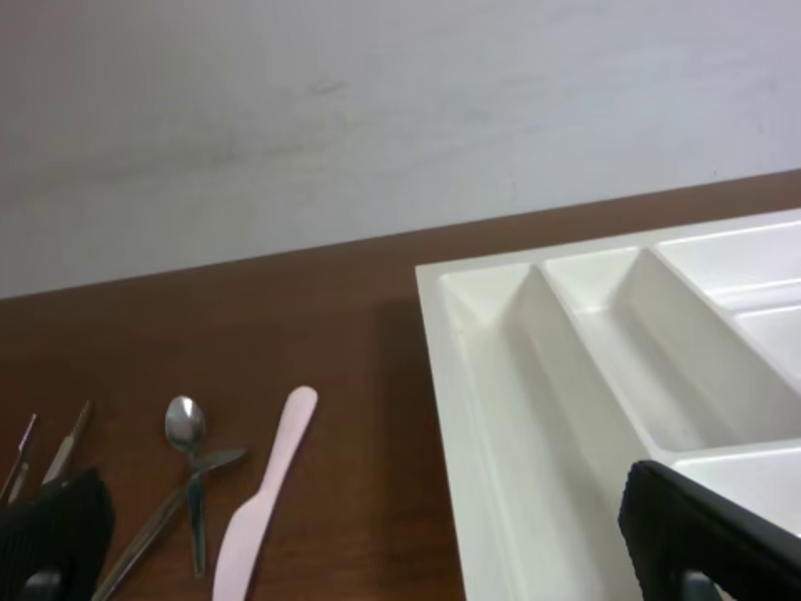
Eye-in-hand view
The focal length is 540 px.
**Question:** Would pushing the spoon at 186,419 toward the gripper mean moving it leftward in the camera's view?
**Answer:** No

**Question:** Viewing this photo on a small screen that starts at the top and scrolls down, which of the pink knife at 247,525 or the spoon at 186,419 comes into view first?
**Answer:** The spoon

**Question:** Would the right arm have the shorter reach to the pink knife at 247,525, if arms stood at the photo's left and right edges?
**Answer:** No

**Question:** Turning the photo 90 degrees so its right edge becomes the bottom, would the spoon at 186,419 be below or above the gripper?
**Answer:** Above

**Question:** If the robot must leave behind whichever item appears nearer the bottom of the photo, which of the pink knife at 247,525 or the spoon at 186,419 does it take?
**Answer:** The spoon

